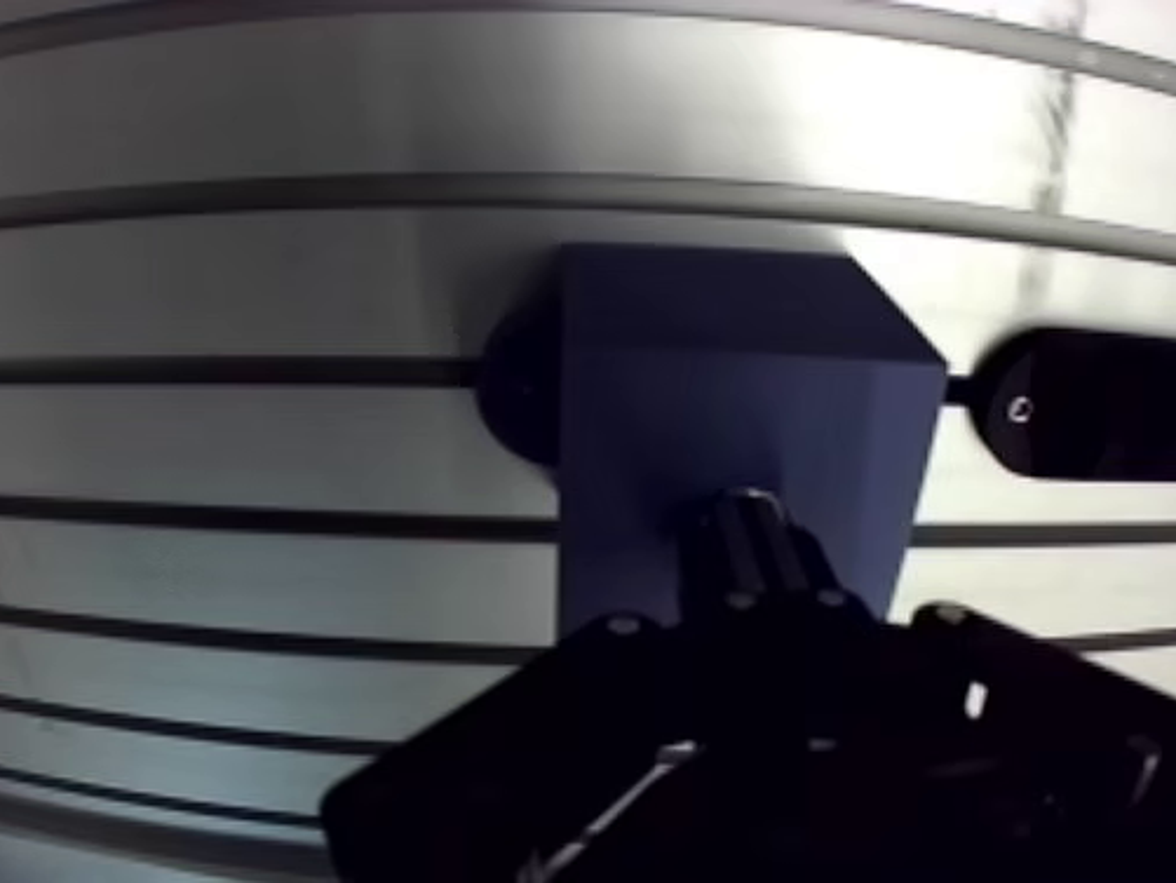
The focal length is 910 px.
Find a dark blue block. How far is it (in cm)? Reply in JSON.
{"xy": [757, 374], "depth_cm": 16.3}
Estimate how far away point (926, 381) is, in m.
0.164
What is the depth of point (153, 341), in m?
0.232
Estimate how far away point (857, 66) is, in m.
0.198
